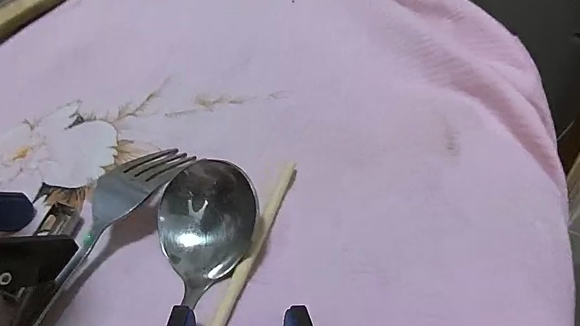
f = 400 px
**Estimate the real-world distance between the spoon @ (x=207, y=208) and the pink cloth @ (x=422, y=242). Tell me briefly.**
They're about 8.5 centimetres apart.

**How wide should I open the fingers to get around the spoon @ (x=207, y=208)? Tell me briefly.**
Best guess: 3.8 centimetres.

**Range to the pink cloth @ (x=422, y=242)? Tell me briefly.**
Maybe 14.4 centimetres.

